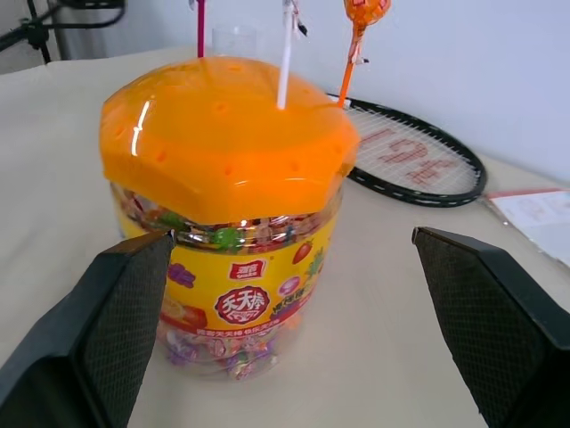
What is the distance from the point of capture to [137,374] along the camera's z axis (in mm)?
75

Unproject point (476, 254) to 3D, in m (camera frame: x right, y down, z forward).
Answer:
(0.042, 0.009, 0.075)

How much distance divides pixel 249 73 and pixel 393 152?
42.1 centimetres

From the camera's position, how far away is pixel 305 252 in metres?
0.209

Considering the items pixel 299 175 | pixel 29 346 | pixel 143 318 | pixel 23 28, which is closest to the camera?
pixel 29 346

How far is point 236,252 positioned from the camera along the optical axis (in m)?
0.185

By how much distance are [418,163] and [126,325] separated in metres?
0.547

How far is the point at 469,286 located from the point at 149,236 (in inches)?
3.10

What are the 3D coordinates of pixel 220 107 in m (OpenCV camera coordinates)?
(-0.029, -0.052, 0.173)

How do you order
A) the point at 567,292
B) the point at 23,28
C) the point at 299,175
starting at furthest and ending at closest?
1. the point at 23,28
2. the point at 567,292
3. the point at 299,175

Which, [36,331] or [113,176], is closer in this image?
[36,331]

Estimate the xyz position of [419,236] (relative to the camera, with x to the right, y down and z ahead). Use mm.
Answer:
(42, 7, 105)

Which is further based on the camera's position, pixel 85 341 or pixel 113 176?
pixel 113 176

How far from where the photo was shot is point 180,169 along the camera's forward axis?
0.156m

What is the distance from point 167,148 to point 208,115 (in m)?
0.026

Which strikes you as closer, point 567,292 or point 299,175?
point 299,175

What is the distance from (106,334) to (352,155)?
0.542ft

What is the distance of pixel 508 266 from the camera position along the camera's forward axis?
0.071 meters

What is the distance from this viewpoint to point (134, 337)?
73mm

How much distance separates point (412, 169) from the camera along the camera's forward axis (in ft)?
1.741

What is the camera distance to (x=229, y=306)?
0.216 m

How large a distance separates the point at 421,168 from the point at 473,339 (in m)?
0.504

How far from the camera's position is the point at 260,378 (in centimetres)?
28.1
